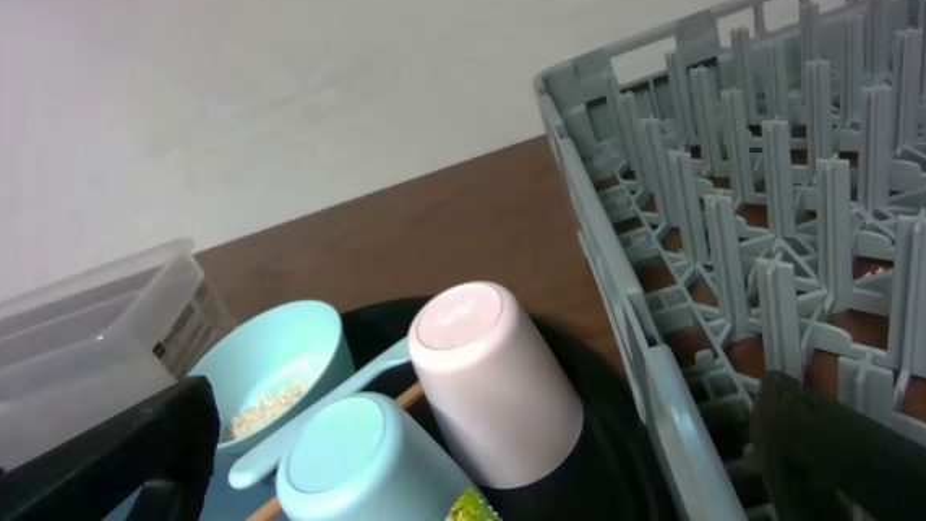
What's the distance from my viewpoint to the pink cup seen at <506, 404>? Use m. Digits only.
0.242
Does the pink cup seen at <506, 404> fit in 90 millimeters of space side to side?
Yes.
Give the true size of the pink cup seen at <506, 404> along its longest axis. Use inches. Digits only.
4.1
